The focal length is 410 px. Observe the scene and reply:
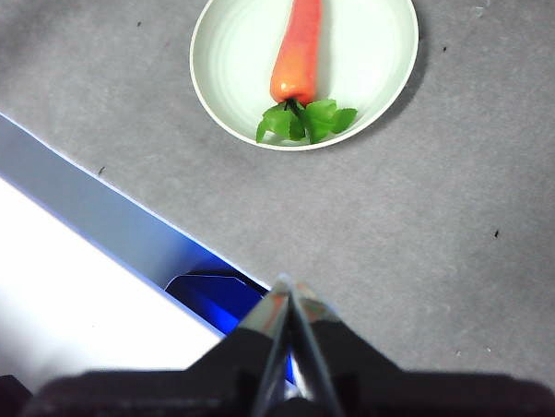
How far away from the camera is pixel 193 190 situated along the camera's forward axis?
371 millimetres

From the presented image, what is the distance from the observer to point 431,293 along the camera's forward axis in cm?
31.1

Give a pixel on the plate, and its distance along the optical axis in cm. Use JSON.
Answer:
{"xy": [366, 54], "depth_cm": 36.8}

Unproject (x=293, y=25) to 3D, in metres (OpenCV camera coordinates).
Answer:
(0.014, -0.158, 0.360)

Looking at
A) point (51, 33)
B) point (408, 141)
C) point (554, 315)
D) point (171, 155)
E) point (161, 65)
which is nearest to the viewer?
point (554, 315)

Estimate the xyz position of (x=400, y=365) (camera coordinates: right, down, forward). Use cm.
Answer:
(9.0, 11.5, 30.3)

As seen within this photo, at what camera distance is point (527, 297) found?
297 millimetres

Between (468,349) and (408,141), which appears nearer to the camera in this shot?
(468,349)

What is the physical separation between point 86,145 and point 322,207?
0.767 feet

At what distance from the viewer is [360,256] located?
1.078 ft

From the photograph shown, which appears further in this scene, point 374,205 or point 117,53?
point 117,53

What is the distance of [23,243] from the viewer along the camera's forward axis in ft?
1.395

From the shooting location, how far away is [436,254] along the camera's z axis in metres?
0.317

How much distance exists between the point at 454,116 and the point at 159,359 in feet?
1.091

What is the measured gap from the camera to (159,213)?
1.216 feet

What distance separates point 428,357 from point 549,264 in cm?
11.2

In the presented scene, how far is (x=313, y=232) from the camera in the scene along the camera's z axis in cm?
34.1

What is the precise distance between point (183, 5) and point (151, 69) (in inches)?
2.99
